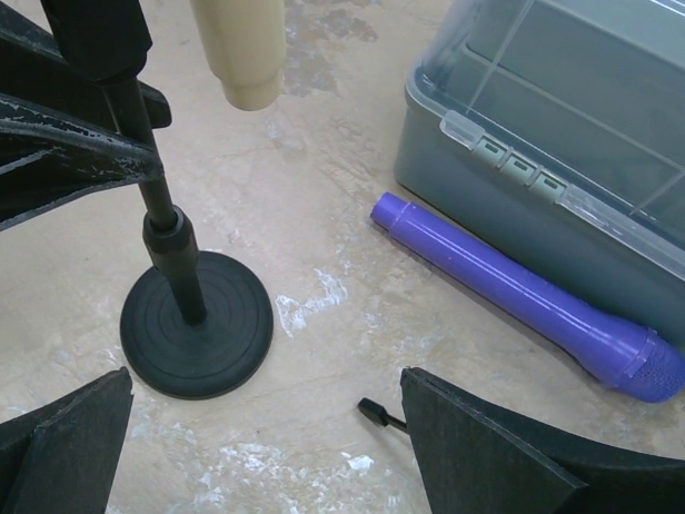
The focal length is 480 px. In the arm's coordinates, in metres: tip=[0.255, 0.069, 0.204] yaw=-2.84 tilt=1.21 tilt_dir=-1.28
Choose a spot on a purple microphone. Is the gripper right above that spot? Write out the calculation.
Purple microphone: at (629, 358)
Going straight down, the gripper lands at: (259, 449)
Gap right in the picture ≈ 0.239 m
Gap up in the picture ≈ 0.047 m
Picture right, in the arm's axes = (cos(yaw), sin(yaw)) = (cos(-2.84), sin(-2.84)) = (-0.955, -0.297)
Picture up, in the arm's axes = (-sin(yaw), cos(yaw)) = (0.297, -0.955)
Move = gap right × picture right + gap up × picture up = 0.239 × (-0.955, -0.297) + 0.047 × (0.297, -0.955) = (-0.214, -0.116) m
New position = tip + move = (0.255, 0.069) + (-0.214, -0.116) = (0.041, -0.047) m
Distance to move = √((-0.214)² + (-0.116)²) = 0.243 m
Lined up (within 0.02 m)? 0.243 ≥ 0.02, so no
